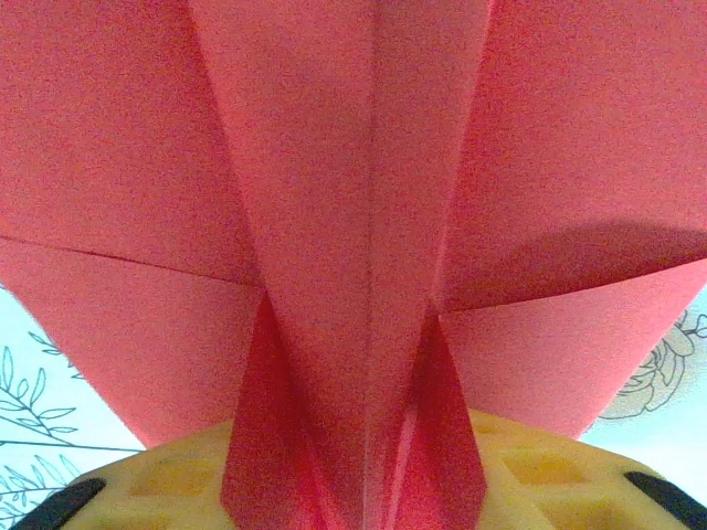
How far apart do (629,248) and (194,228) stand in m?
0.077

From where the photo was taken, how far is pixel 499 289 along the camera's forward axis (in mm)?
79

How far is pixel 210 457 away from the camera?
0.231 ft

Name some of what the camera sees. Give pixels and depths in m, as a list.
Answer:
- paper plane (354, 199): 0.064 m

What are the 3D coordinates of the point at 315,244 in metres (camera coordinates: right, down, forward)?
(-0.007, -0.003, 0.068)

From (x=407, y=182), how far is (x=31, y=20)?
0.208 ft

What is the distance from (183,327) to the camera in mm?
82

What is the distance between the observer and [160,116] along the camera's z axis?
69mm

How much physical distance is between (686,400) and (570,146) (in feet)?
0.210

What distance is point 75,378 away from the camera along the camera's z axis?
0.302ft

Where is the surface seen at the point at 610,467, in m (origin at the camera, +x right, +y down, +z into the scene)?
(0.038, 0.031, 0.064)

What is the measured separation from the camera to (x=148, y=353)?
0.274 ft

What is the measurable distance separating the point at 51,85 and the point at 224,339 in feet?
0.167

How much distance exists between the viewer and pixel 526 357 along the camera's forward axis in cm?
8.3

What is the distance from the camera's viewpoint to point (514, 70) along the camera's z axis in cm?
6.4
